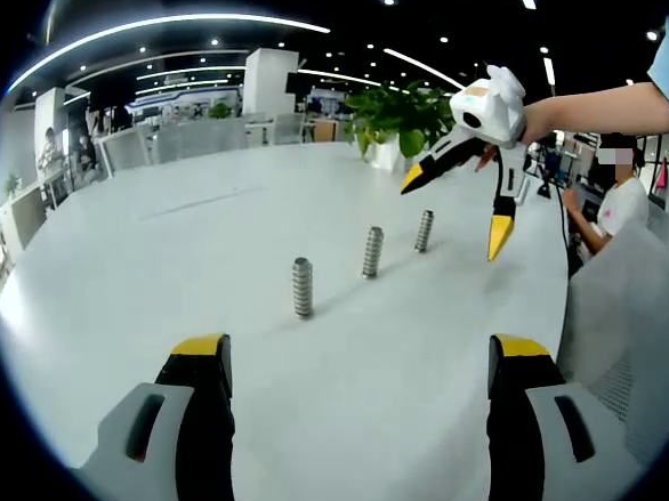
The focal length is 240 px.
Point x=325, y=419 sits 13.2 centimetres from the camera.
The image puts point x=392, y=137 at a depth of 63.6 centimetres.
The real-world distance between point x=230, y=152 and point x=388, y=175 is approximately 71.3 centimetres.
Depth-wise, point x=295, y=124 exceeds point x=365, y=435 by 283.9 centimetres.
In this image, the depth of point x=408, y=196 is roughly 51.4 centimetres.
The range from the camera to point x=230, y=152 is 93.8 centimetres.
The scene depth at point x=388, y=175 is 66.6 centimetres.
